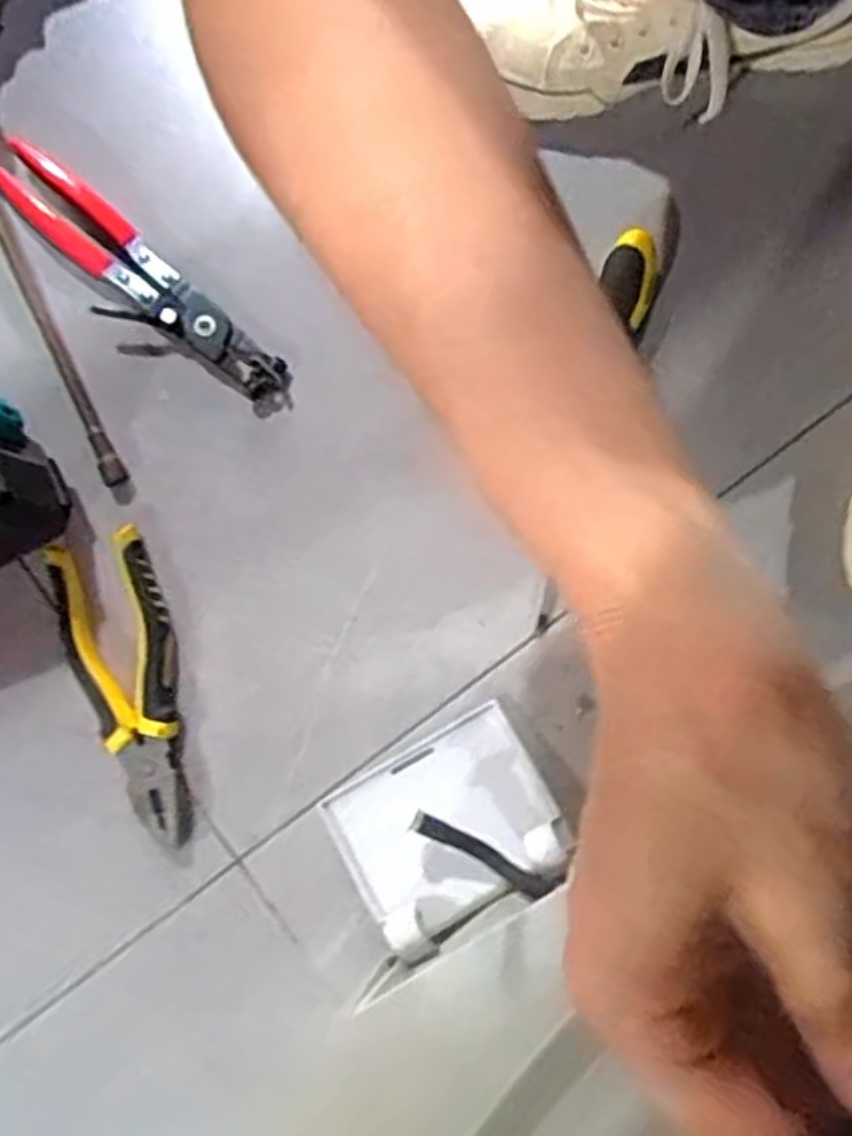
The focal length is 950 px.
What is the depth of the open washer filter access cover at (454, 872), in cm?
53.6
